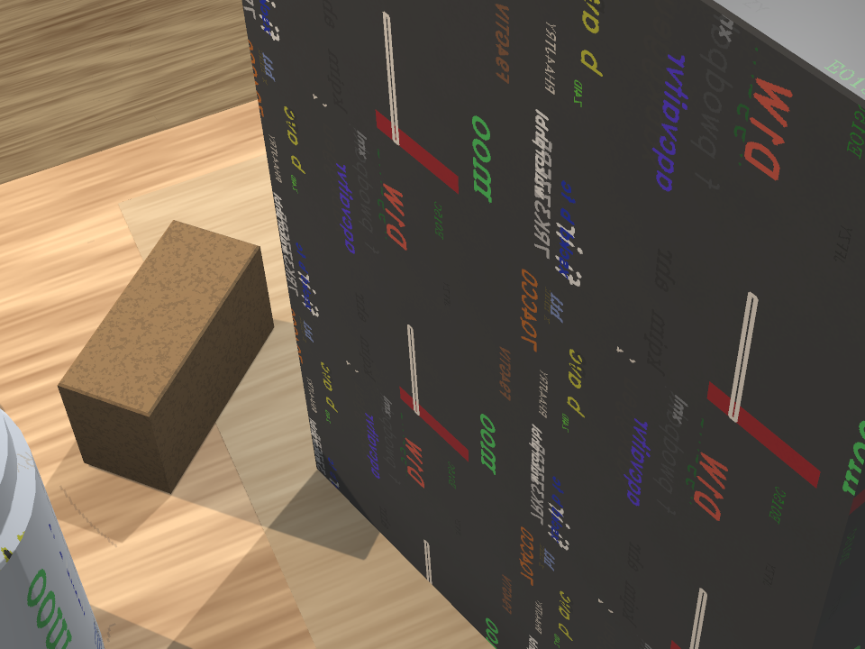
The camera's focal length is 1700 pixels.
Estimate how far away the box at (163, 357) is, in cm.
59.0
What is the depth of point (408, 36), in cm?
37.1
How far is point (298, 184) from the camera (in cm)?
46.6
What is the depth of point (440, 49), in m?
0.363
